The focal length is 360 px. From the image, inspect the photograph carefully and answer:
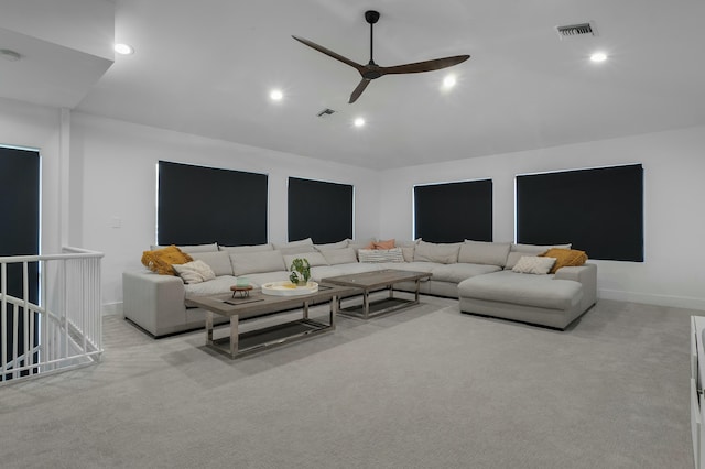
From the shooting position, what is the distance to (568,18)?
2875 mm

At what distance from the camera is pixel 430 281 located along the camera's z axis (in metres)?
5.86

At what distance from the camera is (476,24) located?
9.78 ft

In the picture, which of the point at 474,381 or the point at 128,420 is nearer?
the point at 128,420

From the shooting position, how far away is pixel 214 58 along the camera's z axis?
345cm

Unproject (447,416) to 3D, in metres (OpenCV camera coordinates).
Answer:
(0.56, 1.08, 2.12)

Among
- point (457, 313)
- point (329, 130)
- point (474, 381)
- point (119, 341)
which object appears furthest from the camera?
point (329, 130)

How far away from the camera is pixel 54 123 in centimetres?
404

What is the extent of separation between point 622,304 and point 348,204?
5035 mm

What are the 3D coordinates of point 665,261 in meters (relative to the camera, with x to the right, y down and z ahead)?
(4.42, 0.38, 5.05)

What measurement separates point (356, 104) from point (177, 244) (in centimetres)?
319

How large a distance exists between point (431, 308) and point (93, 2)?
184 inches

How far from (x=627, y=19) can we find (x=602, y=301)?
4013mm

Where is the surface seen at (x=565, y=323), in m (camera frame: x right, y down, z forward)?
(2.30, 0.96, 3.88)

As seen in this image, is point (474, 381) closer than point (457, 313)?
Yes

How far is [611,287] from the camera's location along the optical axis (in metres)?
5.50

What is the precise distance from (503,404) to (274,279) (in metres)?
3.25

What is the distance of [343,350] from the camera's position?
327 cm

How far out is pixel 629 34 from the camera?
3.05m

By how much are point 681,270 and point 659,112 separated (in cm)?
218

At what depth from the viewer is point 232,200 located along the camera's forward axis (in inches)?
227

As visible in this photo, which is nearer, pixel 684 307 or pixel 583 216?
pixel 684 307

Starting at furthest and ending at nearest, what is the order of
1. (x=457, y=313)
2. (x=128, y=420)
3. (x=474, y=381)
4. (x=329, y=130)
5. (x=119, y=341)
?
(x=329, y=130)
(x=457, y=313)
(x=119, y=341)
(x=474, y=381)
(x=128, y=420)
